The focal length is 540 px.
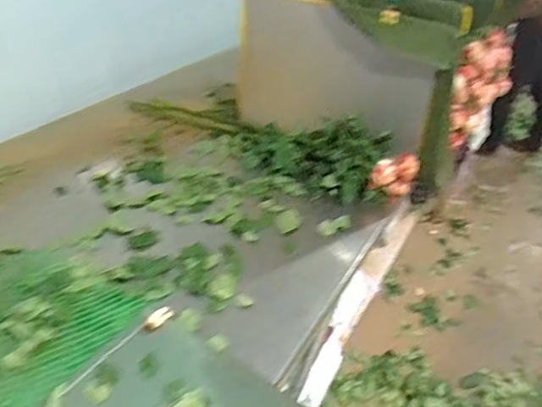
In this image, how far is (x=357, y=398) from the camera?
1635mm

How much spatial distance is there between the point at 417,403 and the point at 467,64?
3.266 feet

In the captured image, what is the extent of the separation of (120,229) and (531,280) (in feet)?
5.545

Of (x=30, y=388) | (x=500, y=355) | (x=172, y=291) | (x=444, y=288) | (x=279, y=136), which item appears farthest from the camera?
(x=444, y=288)

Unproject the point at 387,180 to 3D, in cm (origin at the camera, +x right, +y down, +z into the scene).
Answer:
(25.9, -5.2, 119.9)

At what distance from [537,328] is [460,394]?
458mm

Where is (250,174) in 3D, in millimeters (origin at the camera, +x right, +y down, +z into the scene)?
(-54, -75, 1394)

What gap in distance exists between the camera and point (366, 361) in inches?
68.29

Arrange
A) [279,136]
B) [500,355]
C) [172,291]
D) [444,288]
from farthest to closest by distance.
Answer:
1. [444,288]
2. [500,355]
3. [279,136]
4. [172,291]

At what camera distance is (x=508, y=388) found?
1.696m

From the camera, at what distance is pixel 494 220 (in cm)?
236.0

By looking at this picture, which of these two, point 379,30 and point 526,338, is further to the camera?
point 526,338

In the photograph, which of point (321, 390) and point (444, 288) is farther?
point (444, 288)

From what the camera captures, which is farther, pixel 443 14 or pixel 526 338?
pixel 526 338

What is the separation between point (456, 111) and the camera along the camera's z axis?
1.390 meters

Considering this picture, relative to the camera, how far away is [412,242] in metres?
2.212

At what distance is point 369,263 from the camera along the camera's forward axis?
1.890m

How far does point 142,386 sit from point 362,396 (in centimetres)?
104.4

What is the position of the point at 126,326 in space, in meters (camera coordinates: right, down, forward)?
(-0.227, 0.192, 0.848)

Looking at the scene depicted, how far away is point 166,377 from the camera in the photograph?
2.569ft

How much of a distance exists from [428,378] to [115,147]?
120.5cm

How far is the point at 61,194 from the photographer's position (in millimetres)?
1159

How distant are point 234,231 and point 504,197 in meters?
1.822
